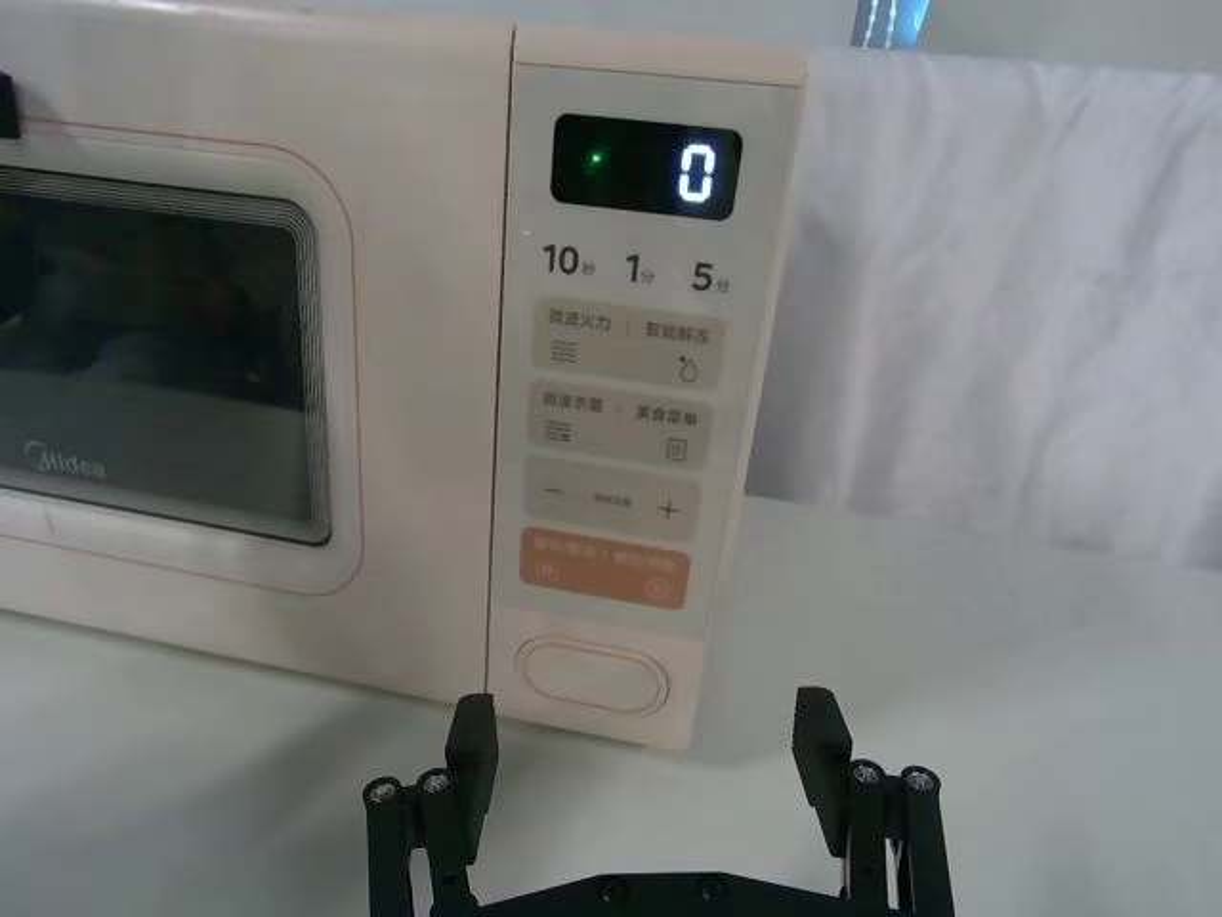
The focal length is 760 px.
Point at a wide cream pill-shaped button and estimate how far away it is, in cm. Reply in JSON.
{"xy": [590, 675], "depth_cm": 28.1}
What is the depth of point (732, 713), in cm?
33.2
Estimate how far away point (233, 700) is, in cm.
30.3
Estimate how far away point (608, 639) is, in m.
0.27
